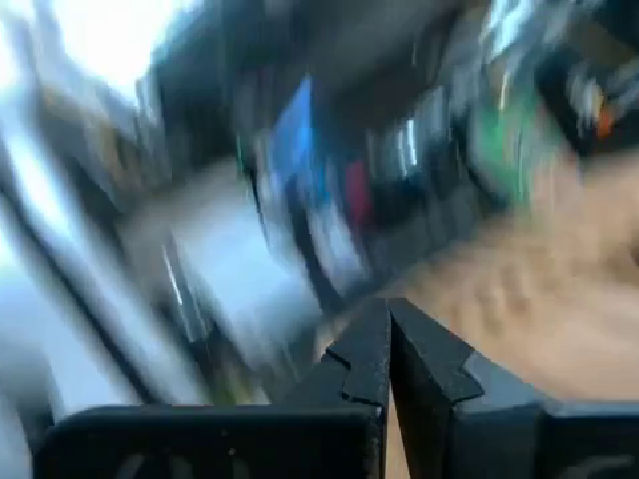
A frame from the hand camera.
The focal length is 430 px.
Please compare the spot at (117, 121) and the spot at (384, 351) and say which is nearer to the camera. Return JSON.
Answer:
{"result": "spot at (384, 351)"}
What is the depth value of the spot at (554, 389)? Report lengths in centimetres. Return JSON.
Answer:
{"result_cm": 50.4}
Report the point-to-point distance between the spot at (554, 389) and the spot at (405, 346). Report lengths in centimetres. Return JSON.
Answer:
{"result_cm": 52.8}
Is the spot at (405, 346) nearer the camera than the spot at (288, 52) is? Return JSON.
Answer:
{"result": true}
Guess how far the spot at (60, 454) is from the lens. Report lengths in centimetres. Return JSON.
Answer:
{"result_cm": 3.7}
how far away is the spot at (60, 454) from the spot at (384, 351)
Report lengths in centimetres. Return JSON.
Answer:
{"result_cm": 4.9}
